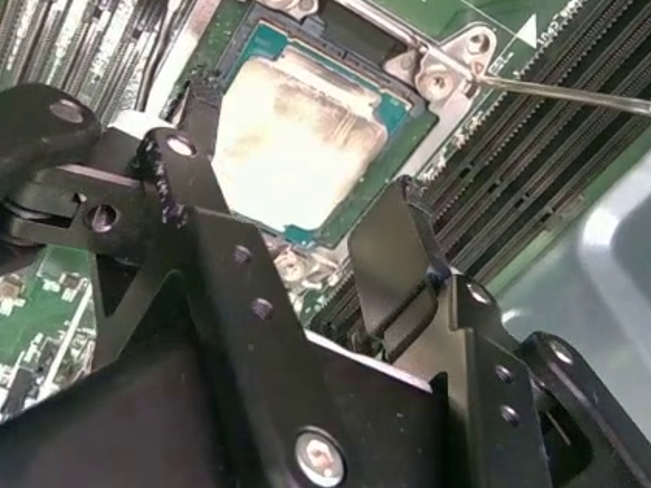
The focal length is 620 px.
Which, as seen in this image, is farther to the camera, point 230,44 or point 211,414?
point 230,44

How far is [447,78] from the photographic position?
0.153m

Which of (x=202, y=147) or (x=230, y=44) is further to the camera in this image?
(x=230, y=44)

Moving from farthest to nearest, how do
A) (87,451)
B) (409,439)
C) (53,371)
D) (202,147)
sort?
(53,371)
(202,147)
(409,439)
(87,451)

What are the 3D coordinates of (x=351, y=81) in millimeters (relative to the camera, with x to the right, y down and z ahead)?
(6, -41, 152)

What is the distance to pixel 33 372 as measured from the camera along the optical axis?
0.216m

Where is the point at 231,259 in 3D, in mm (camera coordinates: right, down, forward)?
(-13, 2, 85)

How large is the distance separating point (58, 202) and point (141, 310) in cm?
2.2

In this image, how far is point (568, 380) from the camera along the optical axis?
112 mm

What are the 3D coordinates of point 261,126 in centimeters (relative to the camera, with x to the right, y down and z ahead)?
(-1.7, -3.0, 15.5)

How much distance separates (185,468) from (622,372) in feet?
0.445

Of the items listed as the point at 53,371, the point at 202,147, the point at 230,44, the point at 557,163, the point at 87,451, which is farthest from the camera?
the point at 53,371

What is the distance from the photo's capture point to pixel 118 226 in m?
0.100

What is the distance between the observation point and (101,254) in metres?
0.102

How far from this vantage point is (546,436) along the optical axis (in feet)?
0.357

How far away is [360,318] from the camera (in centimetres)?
20.8

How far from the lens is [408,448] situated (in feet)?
0.270

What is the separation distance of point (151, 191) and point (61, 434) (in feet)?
0.167

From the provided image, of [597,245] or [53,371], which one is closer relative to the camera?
[597,245]

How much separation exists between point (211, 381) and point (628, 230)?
0.149 metres

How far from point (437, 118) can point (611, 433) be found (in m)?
0.090

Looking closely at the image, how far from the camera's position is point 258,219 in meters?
0.174
